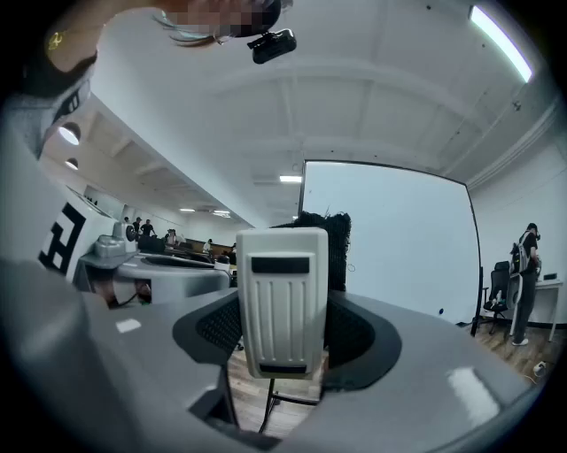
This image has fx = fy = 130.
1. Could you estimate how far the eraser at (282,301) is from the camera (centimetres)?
About 6.8 centimetres.
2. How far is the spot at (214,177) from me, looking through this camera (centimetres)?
About 286.7 centimetres.
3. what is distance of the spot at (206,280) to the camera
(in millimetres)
About 114 millimetres.
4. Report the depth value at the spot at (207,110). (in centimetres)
About 173.4 centimetres.
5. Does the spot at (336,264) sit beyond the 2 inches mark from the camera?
Yep.
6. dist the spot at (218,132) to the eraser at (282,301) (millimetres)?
About 3212 millimetres.
